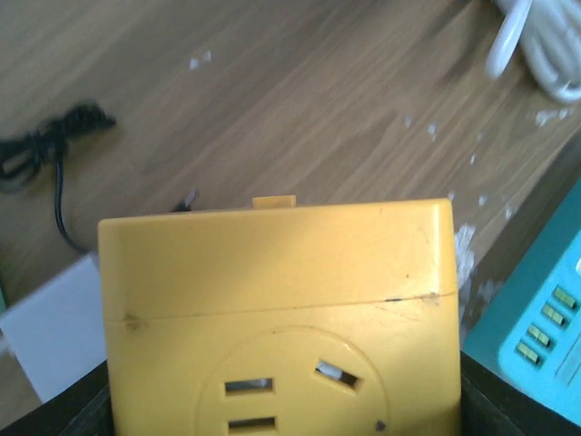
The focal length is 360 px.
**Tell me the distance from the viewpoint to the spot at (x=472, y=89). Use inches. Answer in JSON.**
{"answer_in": 8.6}

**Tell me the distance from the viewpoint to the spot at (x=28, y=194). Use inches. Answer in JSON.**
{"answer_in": 8.0}

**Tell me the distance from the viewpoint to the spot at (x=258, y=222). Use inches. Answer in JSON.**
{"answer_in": 2.1}

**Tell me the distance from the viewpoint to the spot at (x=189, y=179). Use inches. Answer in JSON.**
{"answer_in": 8.1}

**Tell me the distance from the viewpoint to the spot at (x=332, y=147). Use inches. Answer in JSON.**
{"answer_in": 8.3}

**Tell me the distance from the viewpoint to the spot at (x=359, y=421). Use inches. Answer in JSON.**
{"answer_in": 2.2}

